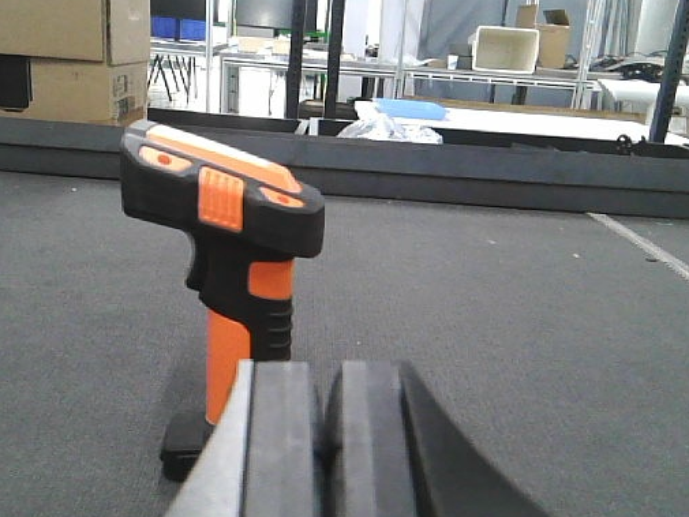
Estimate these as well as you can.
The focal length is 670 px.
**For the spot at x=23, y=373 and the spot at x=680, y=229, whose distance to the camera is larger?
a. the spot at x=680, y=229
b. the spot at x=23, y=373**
a. the spot at x=680, y=229

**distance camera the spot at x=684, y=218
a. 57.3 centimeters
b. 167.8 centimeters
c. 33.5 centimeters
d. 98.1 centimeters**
d. 98.1 centimeters

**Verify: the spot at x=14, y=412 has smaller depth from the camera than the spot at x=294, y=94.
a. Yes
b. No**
a. Yes

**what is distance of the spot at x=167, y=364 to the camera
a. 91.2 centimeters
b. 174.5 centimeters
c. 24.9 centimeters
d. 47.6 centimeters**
d. 47.6 centimeters

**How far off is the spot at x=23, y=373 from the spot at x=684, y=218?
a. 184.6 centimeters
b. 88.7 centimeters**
b. 88.7 centimeters

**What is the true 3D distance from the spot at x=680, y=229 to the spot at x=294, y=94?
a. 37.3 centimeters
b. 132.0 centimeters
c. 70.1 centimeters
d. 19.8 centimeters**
b. 132.0 centimeters

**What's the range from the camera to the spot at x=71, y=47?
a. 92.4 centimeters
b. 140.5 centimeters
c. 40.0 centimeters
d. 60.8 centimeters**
a. 92.4 centimeters

